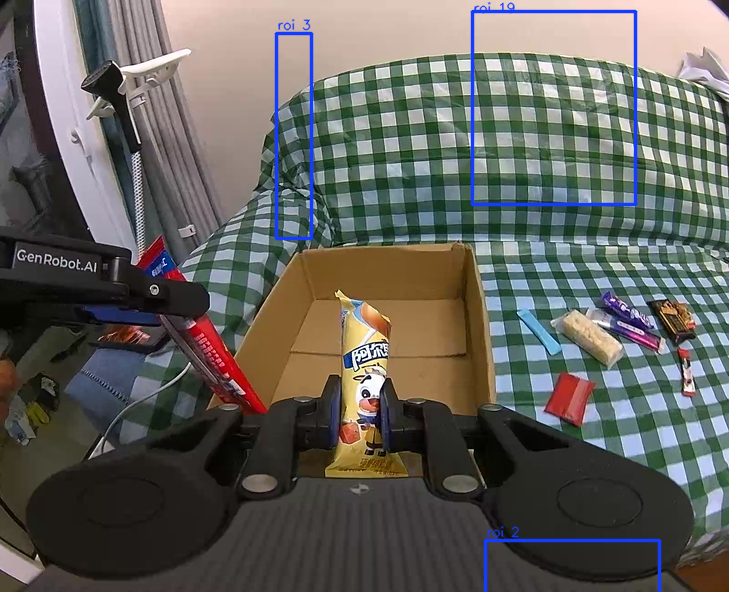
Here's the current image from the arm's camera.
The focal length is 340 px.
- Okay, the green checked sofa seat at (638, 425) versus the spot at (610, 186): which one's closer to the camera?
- the green checked sofa seat at (638, 425)
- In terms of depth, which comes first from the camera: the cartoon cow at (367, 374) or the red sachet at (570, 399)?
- the cartoon cow
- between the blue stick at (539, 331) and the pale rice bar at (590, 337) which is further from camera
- the blue stick
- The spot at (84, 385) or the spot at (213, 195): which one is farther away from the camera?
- the spot at (213, 195)
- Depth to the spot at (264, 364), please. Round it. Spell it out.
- forty-four centimetres
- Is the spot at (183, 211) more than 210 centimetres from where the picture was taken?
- no
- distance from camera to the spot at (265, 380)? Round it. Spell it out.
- forty-four centimetres
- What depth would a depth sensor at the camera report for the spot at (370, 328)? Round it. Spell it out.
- fourteen centimetres
